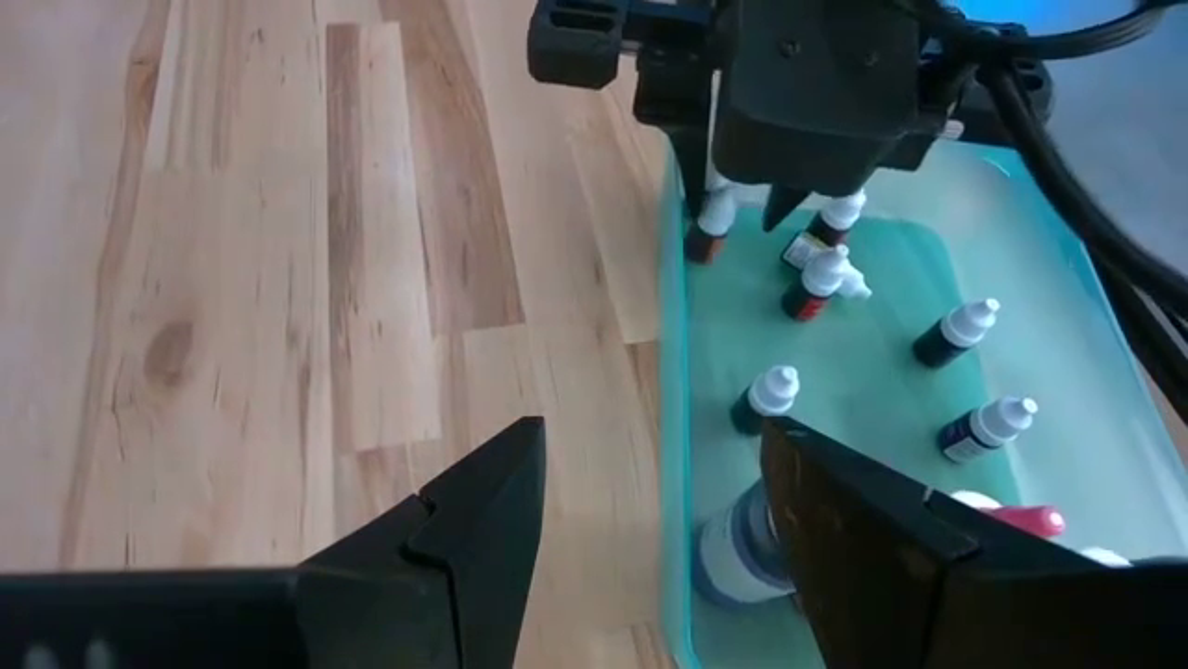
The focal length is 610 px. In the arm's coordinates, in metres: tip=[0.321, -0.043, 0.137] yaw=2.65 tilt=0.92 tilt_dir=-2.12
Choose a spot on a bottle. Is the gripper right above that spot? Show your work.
Bottle: at (958, 331)
Where the gripper would land: (600, 585)
Offset right in the image ≈ 0.166 m
Offset up in the image ≈ 0.110 m
Image right, in the arm's axes = (cos(yaw), sin(yaw)) = (cos(2.65), sin(2.65)) = (-0.882, 0.472)
Image up, in the arm's axes = (-sin(yaw), cos(yaw)) = (-0.472, -0.882)
Move = offset right * image right + offset up * image up = 0.166 * (-0.882, 0.472) + 0.110 * (-0.472, -0.882) = (-0.198, -0.019) m
Target = tip + move = (0.321, -0.043) + (-0.198, -0.019) = (0.123, -0.062) m
Distance to move = sqrt((-0.198)^2 + (-0.019)^2) = 0.199 m
Lined up (within 0.02 m)? 0.199 >= 0.02, so no
